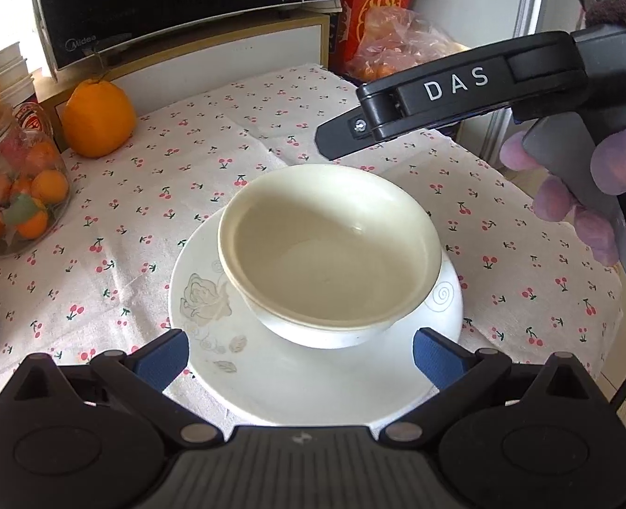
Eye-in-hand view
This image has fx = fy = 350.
**Question:** Check if pixel <419, 475> is closer to camera than the plate at <350, 386>.
**Answer:** Yes.

**Question:** Is an orange in the frame?
**Answer:** Yes.

**Question:** How far into the scene is the cherry-print tabletop at <210, 158>, counting from the camera? Round it.
**Answer:** 35 cm.

